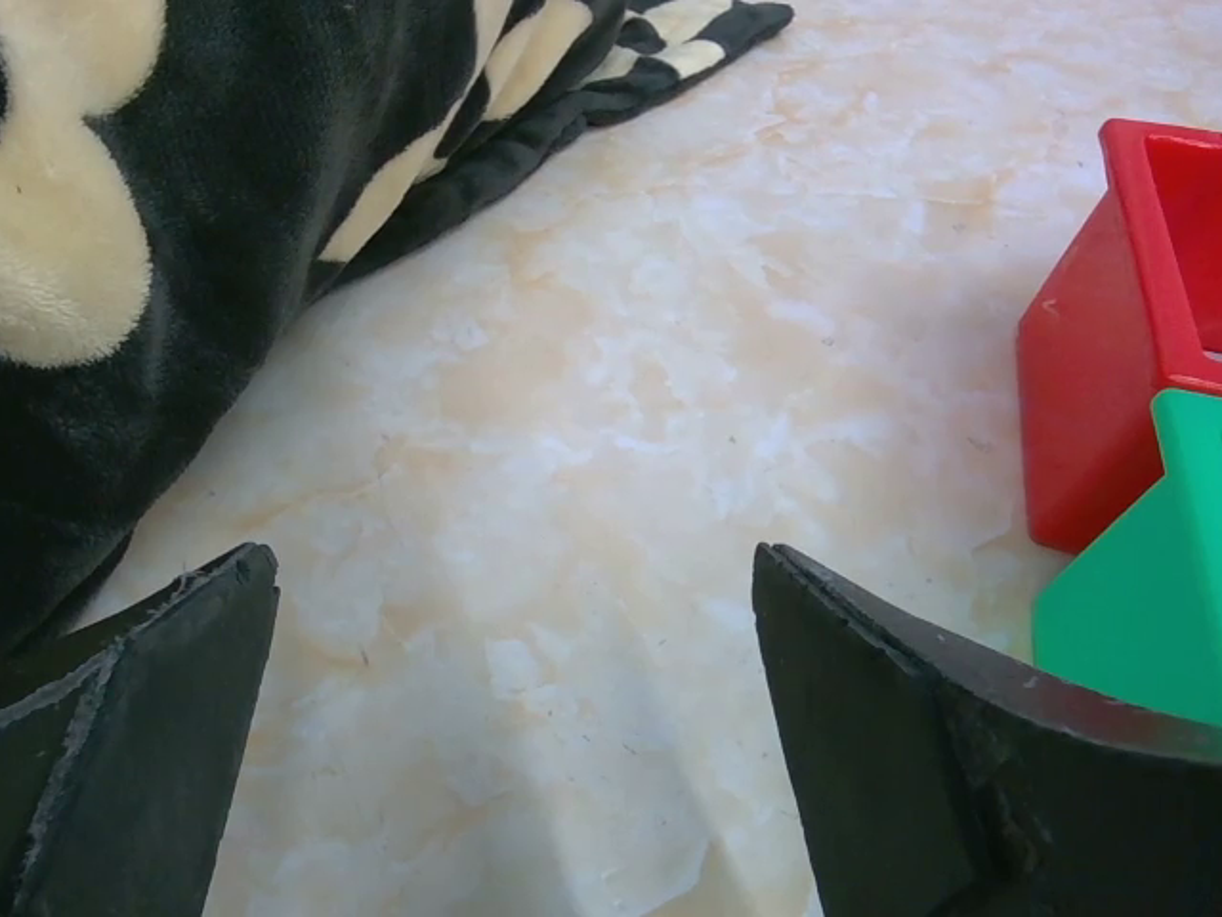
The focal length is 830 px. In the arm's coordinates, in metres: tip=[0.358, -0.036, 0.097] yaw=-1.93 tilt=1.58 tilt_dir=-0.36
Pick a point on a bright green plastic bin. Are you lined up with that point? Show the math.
Bright green plastic bin: at (1167, 625)
Spot straight below the gripper: (521, 745)
Gap right in the picture ≈ 0.132 m
Gap up in the picture ≈ -0.001 m
Picture right, in the arm's axes = (cos(yaw), sin(yaw)) = (cos(-1.93), sin(-1.93)) = (-0.352, -0.936)
Picture up, in the arm's axes = (-sin(yaw), cos(yaw)) = (0.936, -0.352)
Move = gap right × picture right + gap up × picture up = 0.132 × (-0.352, -0.936) + (-0.001) × (0.936, -0.352) = (-0.047, -0.123) m
New position = tip + move = (0.358, -0.036) + (-0.047, -0.123) = (0.311, -0.159) m
Distance to move = √((-0.047)² + (-0.123)²) = 0.132 m
Lined up (within 0.02 m)? 0.132 ≥ 0.02, so no
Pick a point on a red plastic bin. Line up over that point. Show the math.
Red plastic bin: at (1167, 306)
Spot straight below the gripper: (521, 745)
Gap right in the picture ≈ 0.159 m
Gap up in the picture ≈ 0.072 m
Picture right, in the arm's axes = (cos(yaw), sin(yaw)) = (cos(-1.93), sin(-1.93)) = (-0.352, -0.936)
Picture up, in the arm's axes = (-sin(yaw), cos(yaw)) = (0.936, -0.352)
Move = gap right × picture right + gap up × picture up = 0.159 × (-0.352, -0.936) + 0.072 × (0.936, -0.352) = (0.011, -0.174) m
New position = tip + move = (0.358, -0.036) + (0.011, -0.174) = (0.369, -0.210) m
Distance to move = √(0.011² + (-0.174)²) = 0.174 m
Lined up before the move (within 0.02 m)? 0.174 ≥ 0.02, so no
